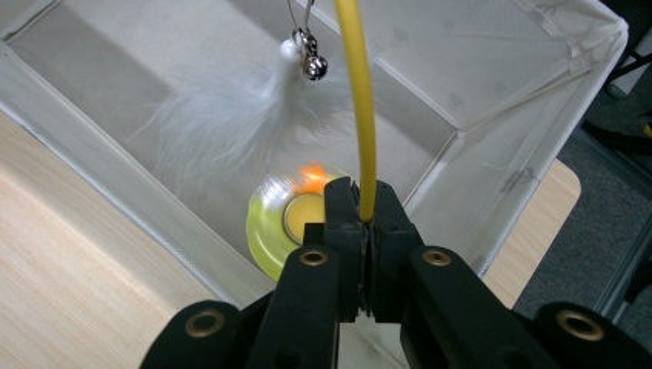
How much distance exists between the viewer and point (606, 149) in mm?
1102

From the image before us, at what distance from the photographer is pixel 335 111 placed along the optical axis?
0.375 metres

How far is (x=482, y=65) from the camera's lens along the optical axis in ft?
0.992

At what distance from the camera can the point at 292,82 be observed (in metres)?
0.366

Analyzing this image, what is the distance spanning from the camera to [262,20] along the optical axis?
0.393 meters

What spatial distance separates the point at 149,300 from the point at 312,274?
0.330 meters

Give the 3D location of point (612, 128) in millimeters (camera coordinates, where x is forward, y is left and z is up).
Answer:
(1126, -976, 189)

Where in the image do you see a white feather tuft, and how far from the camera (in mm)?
(222, 116), 367 mm

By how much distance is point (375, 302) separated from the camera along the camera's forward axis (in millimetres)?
83

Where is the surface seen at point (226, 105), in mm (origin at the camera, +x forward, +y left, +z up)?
(370, 109, 87)

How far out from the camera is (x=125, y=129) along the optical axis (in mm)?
353

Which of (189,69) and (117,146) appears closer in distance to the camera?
(117,146)

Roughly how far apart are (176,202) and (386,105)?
0.254 metres

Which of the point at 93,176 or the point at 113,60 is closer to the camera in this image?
the point at 93,176

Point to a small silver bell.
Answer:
(312, 66)

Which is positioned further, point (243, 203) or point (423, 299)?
point (243, 203)

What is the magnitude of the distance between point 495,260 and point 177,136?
37.5 centimetres

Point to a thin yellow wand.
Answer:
(359, 99)

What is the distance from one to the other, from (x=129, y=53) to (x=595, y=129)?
132.1 cm

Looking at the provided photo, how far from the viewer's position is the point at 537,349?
0.048 m
